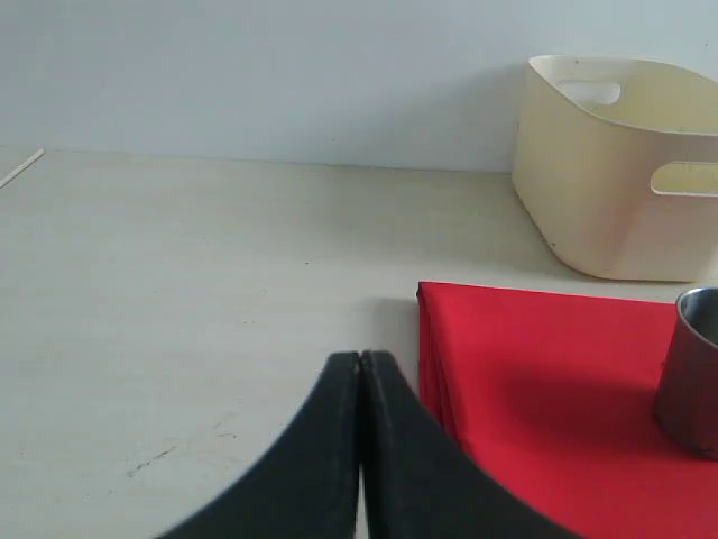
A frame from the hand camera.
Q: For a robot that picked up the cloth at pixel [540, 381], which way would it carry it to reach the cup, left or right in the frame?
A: Right
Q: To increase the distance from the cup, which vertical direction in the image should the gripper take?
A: Up
